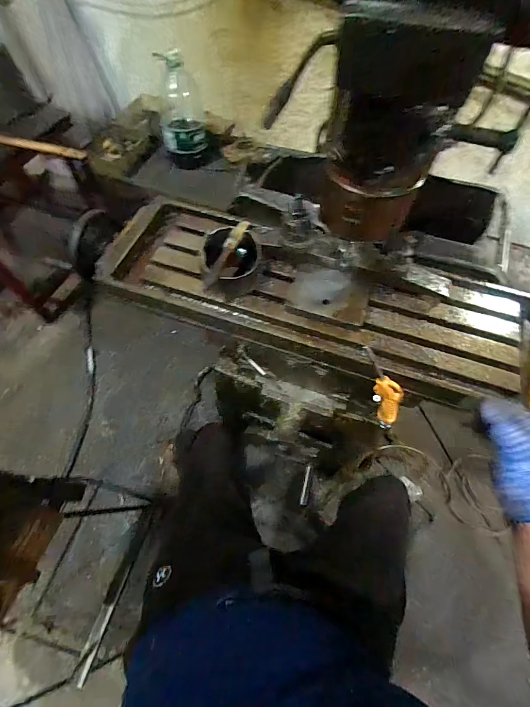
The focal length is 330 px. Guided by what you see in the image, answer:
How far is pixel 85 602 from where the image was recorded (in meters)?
1.086

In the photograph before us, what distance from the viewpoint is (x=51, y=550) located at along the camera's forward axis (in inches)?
43.77

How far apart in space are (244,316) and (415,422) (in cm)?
110.1

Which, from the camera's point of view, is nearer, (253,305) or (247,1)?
(253,305)

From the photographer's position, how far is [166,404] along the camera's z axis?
1.379m

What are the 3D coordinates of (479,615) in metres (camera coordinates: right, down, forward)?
(0.692, 0.844, 1.059)

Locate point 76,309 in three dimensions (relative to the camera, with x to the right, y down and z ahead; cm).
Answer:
(-92.3, -21.6, 161.3)

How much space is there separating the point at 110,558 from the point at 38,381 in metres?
0.872

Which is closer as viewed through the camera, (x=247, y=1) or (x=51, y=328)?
(x=247, y=1)

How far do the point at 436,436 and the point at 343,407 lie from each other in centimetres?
89.3

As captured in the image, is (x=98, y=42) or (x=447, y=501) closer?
(x=447, y=501)

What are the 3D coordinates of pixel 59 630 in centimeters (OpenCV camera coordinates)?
(-64.2, 86.5, 102.7)

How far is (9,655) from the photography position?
3.224ft

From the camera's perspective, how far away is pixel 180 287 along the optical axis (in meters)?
0.591

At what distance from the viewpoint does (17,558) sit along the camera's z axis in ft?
1.573

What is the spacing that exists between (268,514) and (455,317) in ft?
3.150

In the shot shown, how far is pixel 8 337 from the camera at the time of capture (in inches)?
61.59

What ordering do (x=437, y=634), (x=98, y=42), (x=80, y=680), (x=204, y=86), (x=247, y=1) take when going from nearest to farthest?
1. (x=80, y=680)
2. (x=437, y=634)
3. (x=247, y=1)
4. (x=204, y=86)
5. (x=98, y=42)

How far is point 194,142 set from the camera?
55.06 inches

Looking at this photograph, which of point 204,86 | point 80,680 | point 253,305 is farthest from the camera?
point 204,86

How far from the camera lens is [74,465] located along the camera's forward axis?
1.272 m

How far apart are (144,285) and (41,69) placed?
1793 millimetres

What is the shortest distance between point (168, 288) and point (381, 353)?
1.272ft
